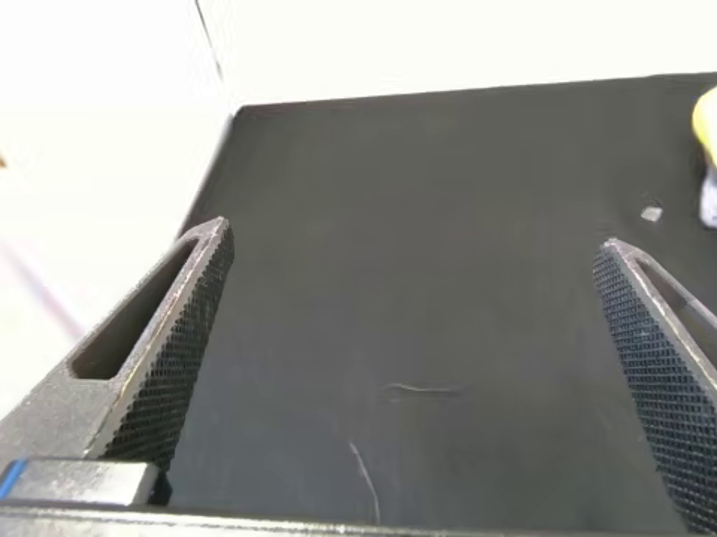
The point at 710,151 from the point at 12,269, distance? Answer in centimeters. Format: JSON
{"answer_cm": 63.4}

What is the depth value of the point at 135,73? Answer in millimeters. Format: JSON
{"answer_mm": 475}

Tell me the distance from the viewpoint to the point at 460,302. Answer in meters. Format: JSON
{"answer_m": 0.410}

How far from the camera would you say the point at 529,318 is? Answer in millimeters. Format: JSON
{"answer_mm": 390}

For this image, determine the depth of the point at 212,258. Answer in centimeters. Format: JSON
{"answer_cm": 10.6}

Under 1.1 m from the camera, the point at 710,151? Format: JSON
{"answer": true}

